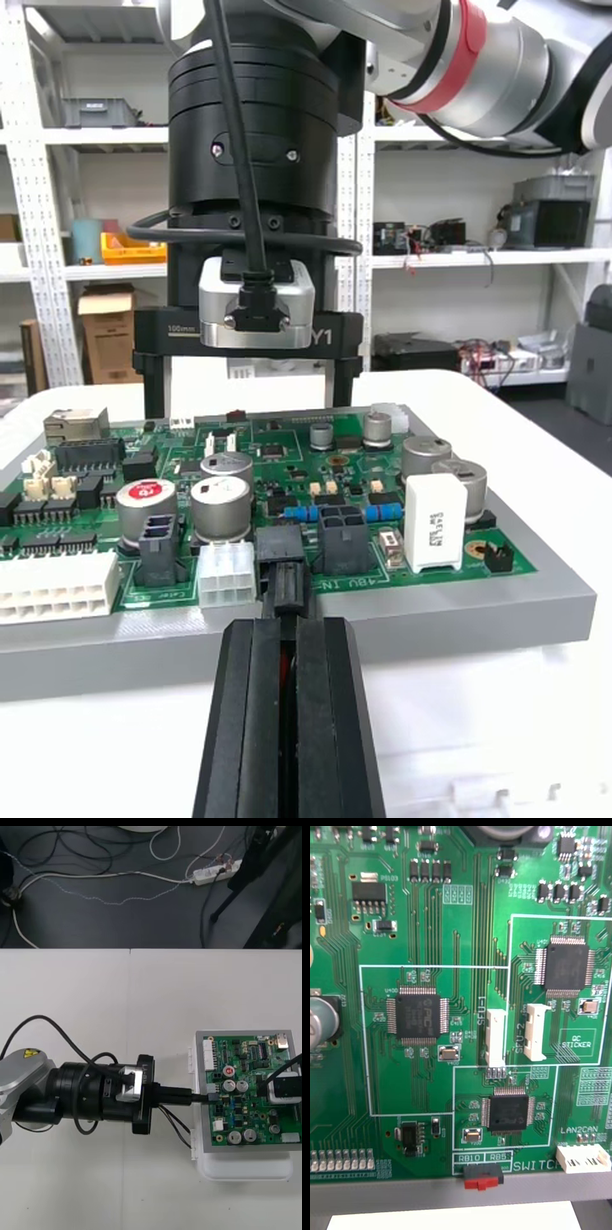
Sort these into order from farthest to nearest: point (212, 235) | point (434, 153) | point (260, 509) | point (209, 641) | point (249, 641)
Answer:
point (434, 153) → point (212, 235) → point (260, 509) → point (209, 641) → point (249, 641)

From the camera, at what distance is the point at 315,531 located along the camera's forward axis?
16.6 cm

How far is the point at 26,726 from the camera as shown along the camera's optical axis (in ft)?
0.42

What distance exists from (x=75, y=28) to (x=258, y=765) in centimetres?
286.2

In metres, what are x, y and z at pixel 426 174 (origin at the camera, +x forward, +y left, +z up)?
(2.645, -0.663, 1.237)

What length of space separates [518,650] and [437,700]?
2.8 centimetres

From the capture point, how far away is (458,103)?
0.37m

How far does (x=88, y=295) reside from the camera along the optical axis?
233.7 cm

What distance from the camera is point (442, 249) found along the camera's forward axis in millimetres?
2565

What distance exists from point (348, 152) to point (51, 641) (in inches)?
94.69

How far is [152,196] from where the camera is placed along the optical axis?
247.6 centimetres

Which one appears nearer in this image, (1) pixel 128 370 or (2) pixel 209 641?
(2) pixel 209 641

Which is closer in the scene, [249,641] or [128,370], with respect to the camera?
[249,641]

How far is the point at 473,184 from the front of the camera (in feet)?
8.82

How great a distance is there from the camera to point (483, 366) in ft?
8.50

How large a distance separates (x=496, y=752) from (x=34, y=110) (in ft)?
8.31

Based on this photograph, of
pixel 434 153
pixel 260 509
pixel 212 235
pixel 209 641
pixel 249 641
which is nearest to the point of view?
pixel 249 641

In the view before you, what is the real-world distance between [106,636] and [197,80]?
25.1 centimetres

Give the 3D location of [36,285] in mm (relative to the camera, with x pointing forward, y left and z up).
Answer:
(2194, 1172, 537)

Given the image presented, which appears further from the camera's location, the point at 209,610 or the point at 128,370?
the point at 128,370

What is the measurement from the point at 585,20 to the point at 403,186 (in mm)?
2461

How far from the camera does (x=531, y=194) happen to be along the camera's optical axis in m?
2.47

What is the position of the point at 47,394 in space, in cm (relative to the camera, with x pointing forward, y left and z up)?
(80.6, 41.1, 2.1)
